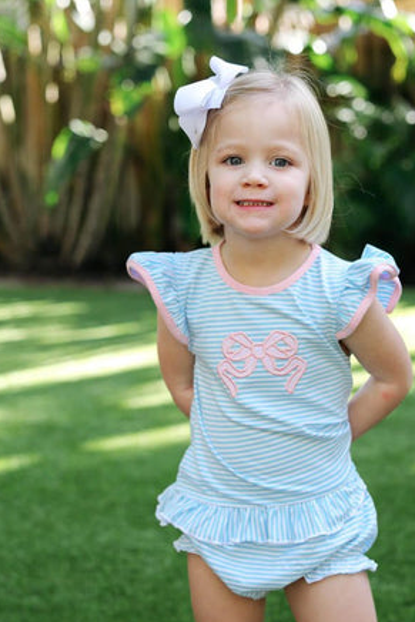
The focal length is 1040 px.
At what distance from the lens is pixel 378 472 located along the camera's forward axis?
3.22 meters

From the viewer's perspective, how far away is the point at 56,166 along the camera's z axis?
23.6ft

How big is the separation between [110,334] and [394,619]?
354 cm

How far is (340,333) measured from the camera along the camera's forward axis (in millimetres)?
1529

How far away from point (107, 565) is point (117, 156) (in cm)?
568

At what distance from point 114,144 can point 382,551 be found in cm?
580

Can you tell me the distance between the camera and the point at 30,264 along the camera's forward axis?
8.27 m

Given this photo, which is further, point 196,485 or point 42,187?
point 42,187

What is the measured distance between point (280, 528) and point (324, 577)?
93 millimetres

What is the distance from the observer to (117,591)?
2440 mm

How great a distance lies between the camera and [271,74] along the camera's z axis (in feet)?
5.19

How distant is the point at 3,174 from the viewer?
27.9 ft

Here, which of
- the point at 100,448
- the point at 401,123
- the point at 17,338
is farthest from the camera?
the point at 401,123

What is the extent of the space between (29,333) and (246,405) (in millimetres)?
4283

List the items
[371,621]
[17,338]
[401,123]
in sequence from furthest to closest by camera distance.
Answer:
1. [401,123]
2. [17,338]
3. [371,621]

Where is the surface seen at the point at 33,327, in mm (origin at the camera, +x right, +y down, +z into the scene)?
(-981, 92, 5887)

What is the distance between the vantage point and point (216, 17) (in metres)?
9.07

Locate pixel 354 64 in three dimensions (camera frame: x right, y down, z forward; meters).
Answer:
(1.22, -2.05, 8.62)

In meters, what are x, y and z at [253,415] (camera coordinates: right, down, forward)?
(0.07, 0.16, 1.56)

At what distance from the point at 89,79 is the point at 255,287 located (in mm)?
6566

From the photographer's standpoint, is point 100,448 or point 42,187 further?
point 42,187

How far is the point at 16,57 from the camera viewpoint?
27.0 ft

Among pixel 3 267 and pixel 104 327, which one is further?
pixel 3 267
